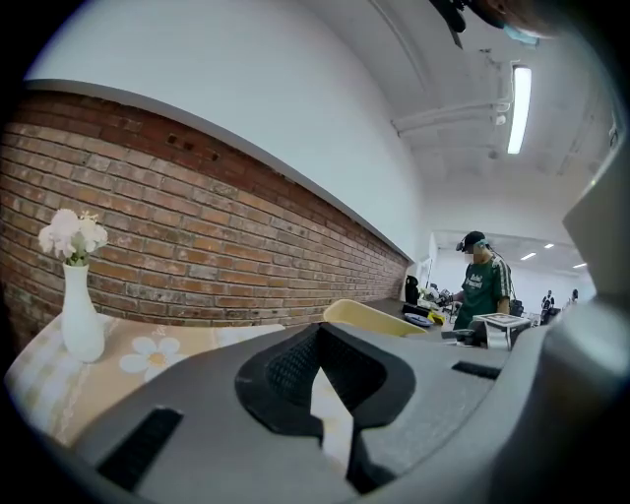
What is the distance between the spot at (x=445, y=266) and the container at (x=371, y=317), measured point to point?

~439.0 cm

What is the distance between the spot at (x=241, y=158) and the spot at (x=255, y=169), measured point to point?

~8.1 cm

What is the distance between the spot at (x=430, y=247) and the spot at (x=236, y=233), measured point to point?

~326.2 cm

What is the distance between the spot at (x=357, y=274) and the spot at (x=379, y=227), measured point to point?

~46.1 cm

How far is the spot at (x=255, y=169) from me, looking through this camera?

~62.0 cm

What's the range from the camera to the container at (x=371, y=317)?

~24.9 cm

